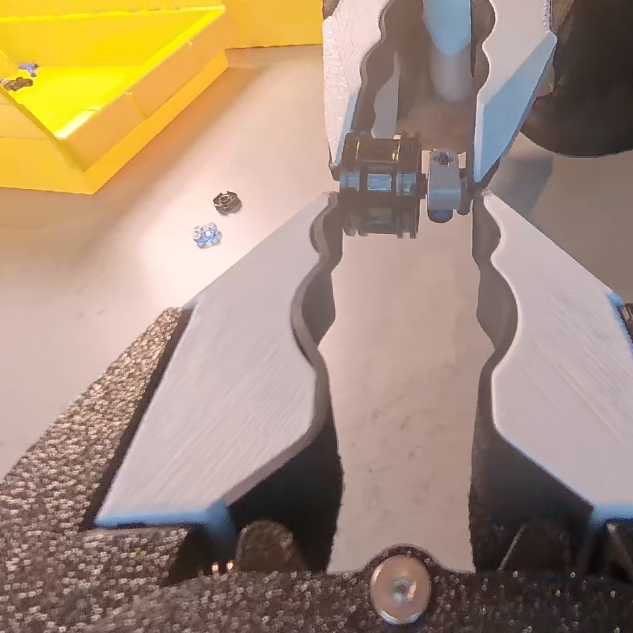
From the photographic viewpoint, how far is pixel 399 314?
254 millimetres

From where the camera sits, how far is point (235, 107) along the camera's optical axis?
1.428 ft

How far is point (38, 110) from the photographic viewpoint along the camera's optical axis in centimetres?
52.4

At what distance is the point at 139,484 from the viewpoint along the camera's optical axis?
74mm

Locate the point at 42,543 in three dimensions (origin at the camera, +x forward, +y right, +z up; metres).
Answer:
(0.070, -0.029, -0.024)

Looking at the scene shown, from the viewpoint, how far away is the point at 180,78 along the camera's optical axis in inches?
16.48

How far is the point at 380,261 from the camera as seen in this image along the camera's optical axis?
27.9 centimetres

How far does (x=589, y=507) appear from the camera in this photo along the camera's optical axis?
6.2 cm

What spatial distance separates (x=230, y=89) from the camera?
18.08 inches

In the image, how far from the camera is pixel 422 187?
13.4cm
